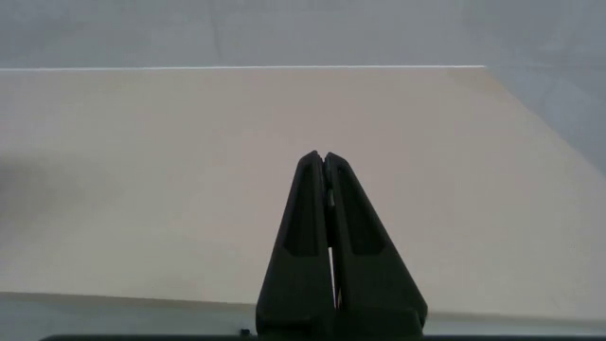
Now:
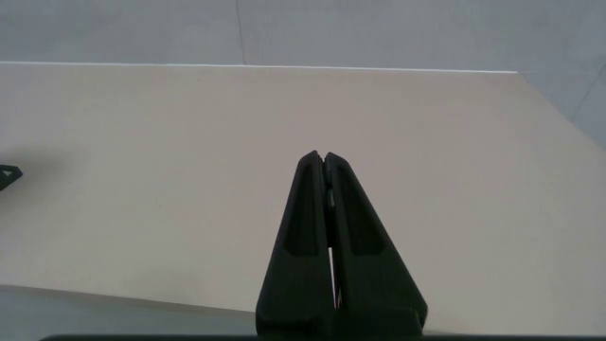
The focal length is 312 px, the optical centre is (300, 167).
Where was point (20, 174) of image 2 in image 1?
[12, 177]
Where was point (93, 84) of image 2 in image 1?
[86, 86]
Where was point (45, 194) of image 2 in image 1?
[38, 197]
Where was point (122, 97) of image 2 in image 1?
[115, 98]
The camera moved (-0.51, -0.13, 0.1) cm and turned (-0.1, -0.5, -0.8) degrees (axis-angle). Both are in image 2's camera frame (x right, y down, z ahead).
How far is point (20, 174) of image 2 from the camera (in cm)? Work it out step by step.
Match in image 1: (12, 177)
Lens distortion: small
With the camera's turn undone = (12, 177) rotated by (0.1, 0.5, 0.8) degrees = (17, 172)
Shift in x = 17 − 20 = -3 px, too small to triangulate
Depth by eye ≈ 43.5 cm
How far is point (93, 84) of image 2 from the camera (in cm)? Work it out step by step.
Match in image 1: (86, 86)
Lens distortion: small
With the camera's turn undone = (86, 86) rotated by (0.1, 0.5, 0.8) degrees = (91, 83)
Shift in x = 91 − 93 = -2 px, too small to triangulate
Depth by eye ≈ 61.5 cm
